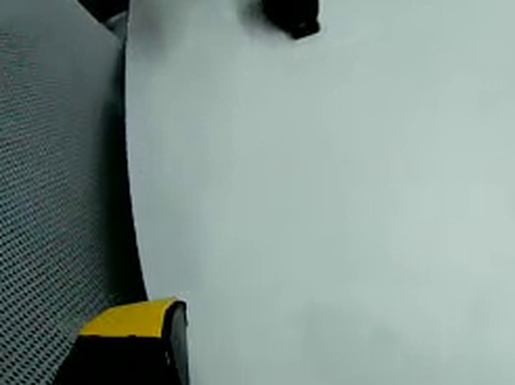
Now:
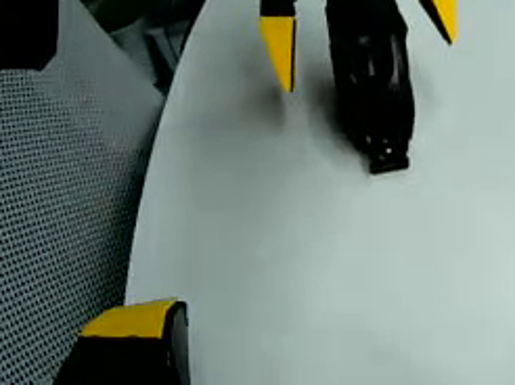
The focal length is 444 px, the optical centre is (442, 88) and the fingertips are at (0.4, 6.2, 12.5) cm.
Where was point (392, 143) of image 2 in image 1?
[305, 19]
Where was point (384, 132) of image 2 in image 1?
[298, 12]
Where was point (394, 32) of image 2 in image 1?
out of view
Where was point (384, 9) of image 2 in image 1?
out of view
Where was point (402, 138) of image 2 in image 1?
[311, 15]
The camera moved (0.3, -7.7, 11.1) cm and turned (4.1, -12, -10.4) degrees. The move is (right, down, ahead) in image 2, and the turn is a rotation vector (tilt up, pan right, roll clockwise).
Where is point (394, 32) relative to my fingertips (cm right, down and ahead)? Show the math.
Same point in image 1: out of view, so can't triangulate
Estimated depth ≈ 25.9 cm
Right of the camera = (x - centre x) × depth / focal length = (394 - 442) × 25.9 / 444 = -2.8 cm
Down from the camera = (y - centre y) × depth / focal length = (32 - 88) × 25.9 / 444 = -3.3 cm
Offset = (right, down, depth) - fingertips = (-2.8, -3.3, 25.9) - (0.4, 6.2, 12.5) = (-3.2, -9.5, 13.4) cm
If I closed now, would that point be between the fingertips? no
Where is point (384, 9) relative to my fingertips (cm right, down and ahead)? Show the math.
Same point in image 1: out of view, so can't triangulate
Estimated depth ≈ 26.4 cm
Right of the camera = (x - centre x) × depth / focal length = (384 - 442) × 26.4 / 444 = -3.4 cm
Down from the camera = (y - centre y) × depth / focal length = (9 - 88) × 26.4 / 444 = -4.7 cm
Offset = (right, down, depth) - fingertips = (-3.4, -4.7, 26.4) - (0.4, 6.2, 12.5) = (-3.8, -10.9, 13.9) cm
If I closed now, would that point be between the fingertips? no
